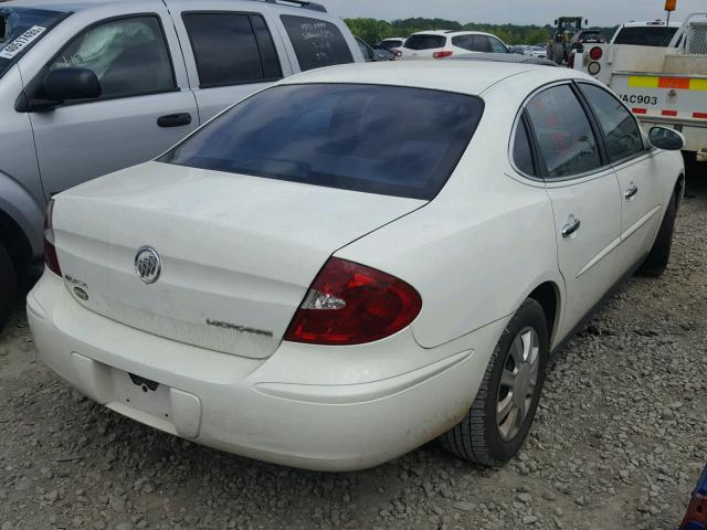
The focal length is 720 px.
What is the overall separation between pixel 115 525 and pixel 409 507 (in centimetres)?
102

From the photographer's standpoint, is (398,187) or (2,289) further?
(2,289)

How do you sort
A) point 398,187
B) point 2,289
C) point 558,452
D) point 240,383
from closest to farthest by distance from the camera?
point 240,383 < point 398,187 < point 558,452 < point 2,289

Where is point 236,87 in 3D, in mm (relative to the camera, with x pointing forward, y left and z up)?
(4895, 792, 1205)

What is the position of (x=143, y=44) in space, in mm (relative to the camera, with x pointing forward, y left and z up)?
(4434, 1296, 1357)

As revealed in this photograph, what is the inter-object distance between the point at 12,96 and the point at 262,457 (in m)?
2.59

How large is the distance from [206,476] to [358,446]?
0.87 metres

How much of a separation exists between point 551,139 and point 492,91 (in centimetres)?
38

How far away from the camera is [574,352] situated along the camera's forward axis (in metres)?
3.84

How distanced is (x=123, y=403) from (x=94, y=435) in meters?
0.65

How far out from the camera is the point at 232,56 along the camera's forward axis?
495 centimetres

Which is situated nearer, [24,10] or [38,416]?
[38,416]

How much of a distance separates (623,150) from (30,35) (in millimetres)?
3264

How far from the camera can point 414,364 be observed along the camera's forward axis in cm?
213

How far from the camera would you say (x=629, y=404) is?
10.8 ft

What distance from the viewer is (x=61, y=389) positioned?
330cm

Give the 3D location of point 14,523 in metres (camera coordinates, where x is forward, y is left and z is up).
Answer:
(2.46, 1.15, -0.88)

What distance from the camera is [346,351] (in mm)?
2074

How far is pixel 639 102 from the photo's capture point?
24.2 ft

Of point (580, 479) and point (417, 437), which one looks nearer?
point (417, 437)

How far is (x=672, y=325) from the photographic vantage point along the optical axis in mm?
4227

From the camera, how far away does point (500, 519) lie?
2527 mm

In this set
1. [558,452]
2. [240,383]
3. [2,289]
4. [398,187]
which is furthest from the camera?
[2,289]
